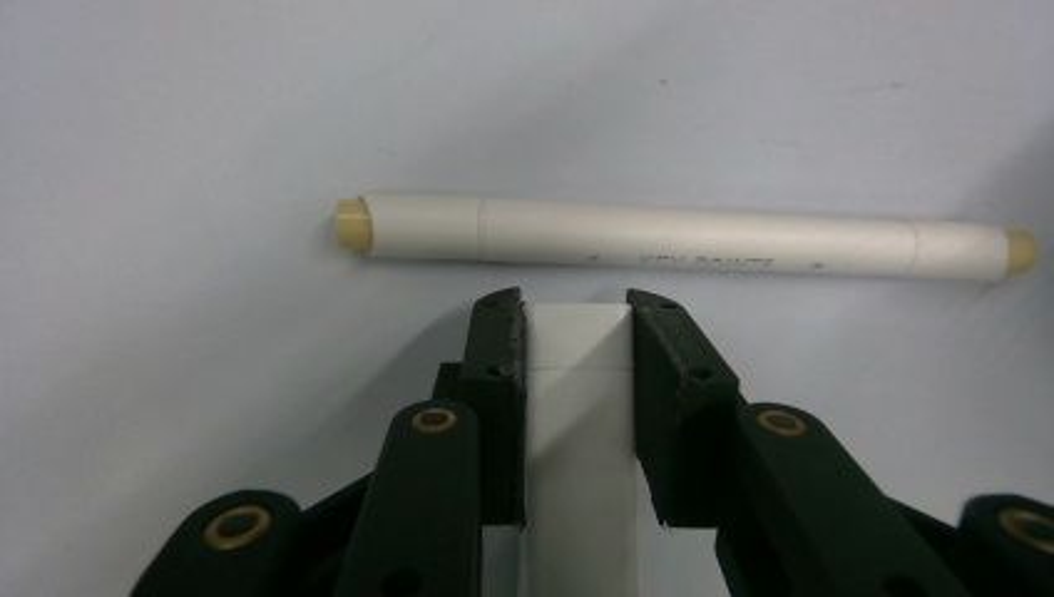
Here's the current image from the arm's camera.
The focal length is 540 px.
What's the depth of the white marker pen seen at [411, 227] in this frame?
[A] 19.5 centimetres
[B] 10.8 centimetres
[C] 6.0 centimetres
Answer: [B]
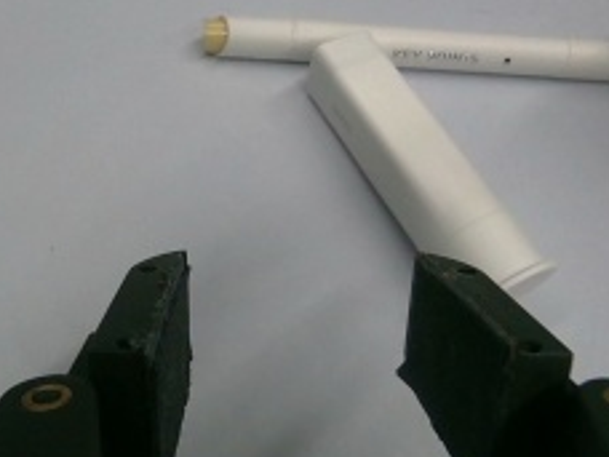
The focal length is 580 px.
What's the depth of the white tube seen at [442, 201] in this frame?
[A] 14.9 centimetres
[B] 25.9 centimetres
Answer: [A]
